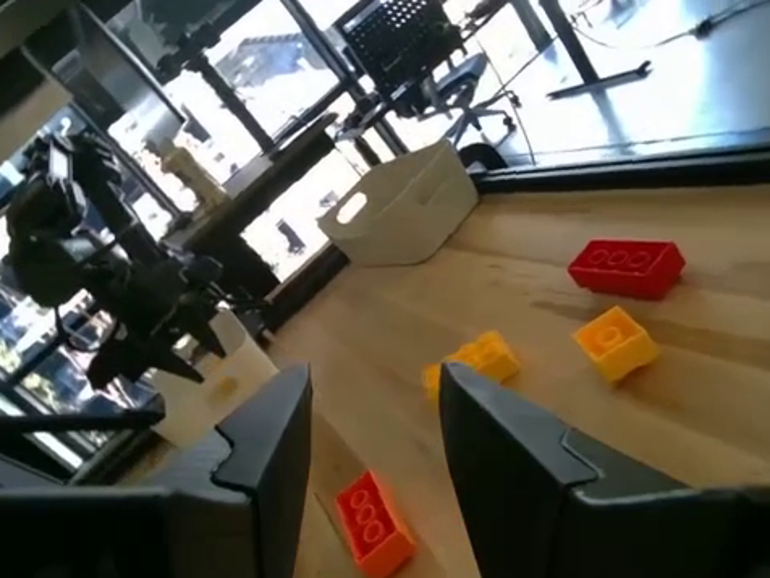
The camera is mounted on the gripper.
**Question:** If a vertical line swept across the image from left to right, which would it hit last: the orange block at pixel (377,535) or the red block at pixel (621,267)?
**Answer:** the red block

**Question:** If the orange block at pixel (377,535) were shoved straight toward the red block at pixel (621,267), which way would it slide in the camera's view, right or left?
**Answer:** right

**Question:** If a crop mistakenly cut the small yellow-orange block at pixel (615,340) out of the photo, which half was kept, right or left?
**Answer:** left

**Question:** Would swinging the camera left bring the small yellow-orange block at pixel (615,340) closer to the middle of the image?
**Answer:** no

